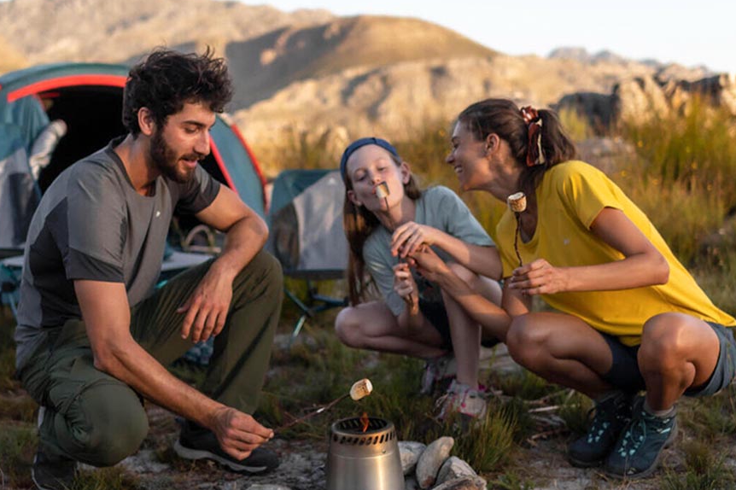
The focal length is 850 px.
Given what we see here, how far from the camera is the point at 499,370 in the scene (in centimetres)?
386

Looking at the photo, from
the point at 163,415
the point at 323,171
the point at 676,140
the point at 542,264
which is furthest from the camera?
the point at 676,140

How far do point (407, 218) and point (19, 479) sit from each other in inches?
65.7

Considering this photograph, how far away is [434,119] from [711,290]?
15.3ft

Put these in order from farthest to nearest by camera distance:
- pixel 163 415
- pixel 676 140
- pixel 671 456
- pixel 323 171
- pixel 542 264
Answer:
pixel 676 140, pixel 323 171, pixel 163 415, pixel 671 456, pixel 542 264

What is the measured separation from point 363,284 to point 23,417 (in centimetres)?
150

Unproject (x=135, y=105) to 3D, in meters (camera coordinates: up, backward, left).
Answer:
(0.44, -2.66, 0.73)

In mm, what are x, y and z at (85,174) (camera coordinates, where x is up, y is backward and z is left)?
(216, -2591, 863)

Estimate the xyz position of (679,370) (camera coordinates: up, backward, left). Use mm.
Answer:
(-393, -2692, -969)

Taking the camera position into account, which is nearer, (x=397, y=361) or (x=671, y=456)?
(x=671, y=456)

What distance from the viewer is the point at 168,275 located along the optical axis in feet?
14.0

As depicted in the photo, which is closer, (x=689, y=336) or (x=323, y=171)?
(x=689, y=336)

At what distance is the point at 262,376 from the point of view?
3.05 metres

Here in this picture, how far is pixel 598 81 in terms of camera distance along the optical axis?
136ft

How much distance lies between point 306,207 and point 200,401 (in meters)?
2.72

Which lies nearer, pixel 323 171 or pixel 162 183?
pixel 162 183

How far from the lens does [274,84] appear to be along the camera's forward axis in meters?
61.8

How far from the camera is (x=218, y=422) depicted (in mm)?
2385

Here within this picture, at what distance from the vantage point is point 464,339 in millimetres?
3219

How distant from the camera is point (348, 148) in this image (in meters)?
3.26

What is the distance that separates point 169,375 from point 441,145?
583 cm

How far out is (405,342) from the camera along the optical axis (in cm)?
347

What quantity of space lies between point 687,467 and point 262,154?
6745mm
